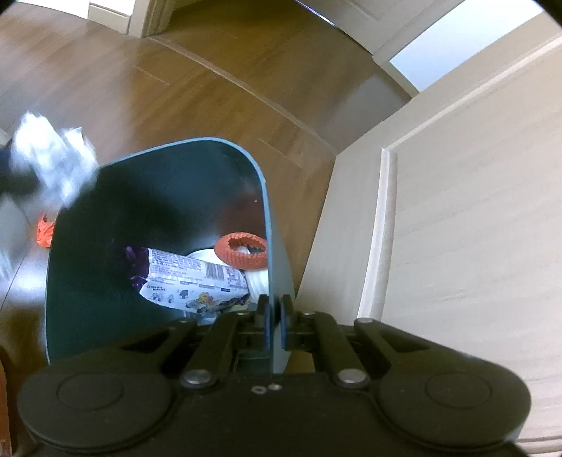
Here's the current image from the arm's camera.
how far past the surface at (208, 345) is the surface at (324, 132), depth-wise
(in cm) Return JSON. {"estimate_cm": 73.8}
